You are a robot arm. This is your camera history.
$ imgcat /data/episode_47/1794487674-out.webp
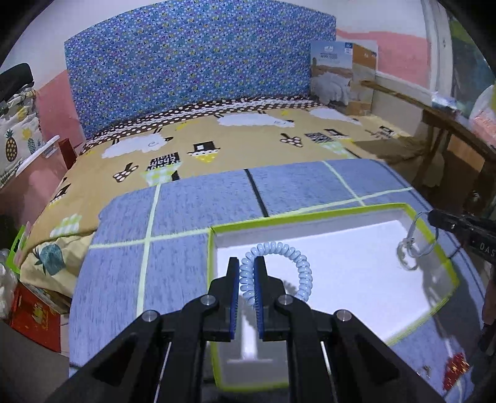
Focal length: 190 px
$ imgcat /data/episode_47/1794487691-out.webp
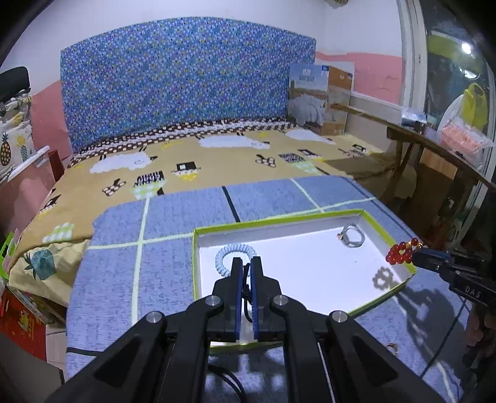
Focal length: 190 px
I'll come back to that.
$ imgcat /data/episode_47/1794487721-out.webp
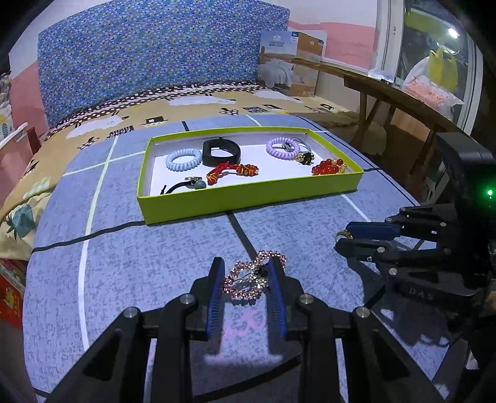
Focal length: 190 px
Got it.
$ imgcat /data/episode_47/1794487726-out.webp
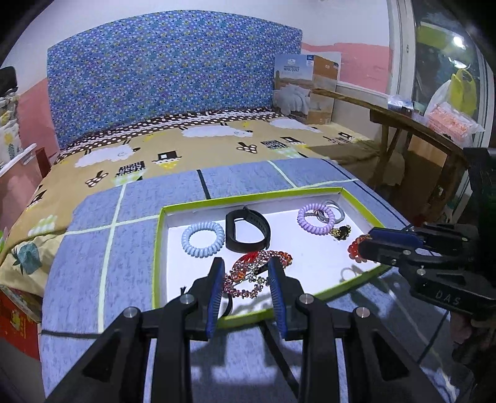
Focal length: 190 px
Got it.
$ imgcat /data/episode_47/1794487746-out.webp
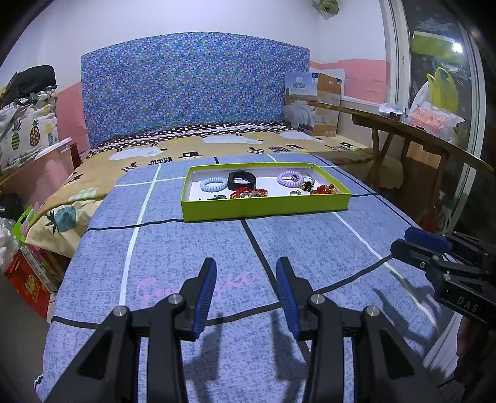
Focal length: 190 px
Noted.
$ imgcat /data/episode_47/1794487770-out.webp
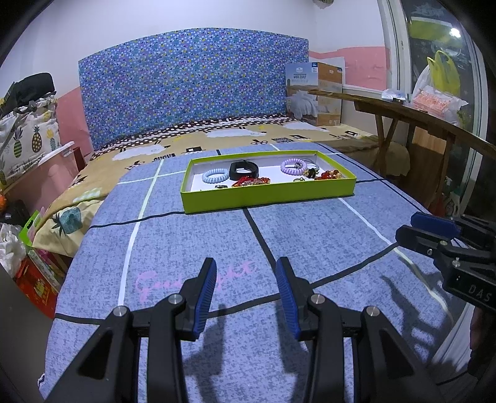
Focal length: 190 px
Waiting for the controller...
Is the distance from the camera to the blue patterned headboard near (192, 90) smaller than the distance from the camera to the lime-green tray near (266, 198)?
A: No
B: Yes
A
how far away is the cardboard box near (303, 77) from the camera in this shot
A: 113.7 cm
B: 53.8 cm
A
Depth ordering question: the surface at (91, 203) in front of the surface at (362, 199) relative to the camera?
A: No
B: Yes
A
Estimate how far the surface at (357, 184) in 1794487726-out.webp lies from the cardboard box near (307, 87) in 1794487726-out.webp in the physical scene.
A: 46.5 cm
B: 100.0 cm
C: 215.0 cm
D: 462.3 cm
B
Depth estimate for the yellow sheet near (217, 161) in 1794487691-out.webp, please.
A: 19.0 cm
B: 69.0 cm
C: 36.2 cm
B
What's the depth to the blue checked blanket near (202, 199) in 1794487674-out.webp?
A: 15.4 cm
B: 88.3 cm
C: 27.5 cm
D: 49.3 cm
C
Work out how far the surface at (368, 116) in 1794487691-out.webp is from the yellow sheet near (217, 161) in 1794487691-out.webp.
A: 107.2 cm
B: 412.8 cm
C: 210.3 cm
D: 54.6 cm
D
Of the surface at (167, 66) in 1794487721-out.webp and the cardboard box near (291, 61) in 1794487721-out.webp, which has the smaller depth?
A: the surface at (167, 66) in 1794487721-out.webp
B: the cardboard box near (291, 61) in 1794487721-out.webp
B
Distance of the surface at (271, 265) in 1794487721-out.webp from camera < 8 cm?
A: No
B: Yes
A
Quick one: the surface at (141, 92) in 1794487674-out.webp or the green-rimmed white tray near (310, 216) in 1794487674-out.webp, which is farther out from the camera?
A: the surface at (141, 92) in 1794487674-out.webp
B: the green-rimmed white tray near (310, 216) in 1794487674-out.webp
A
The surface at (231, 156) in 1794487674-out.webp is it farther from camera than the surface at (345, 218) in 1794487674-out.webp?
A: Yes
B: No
A
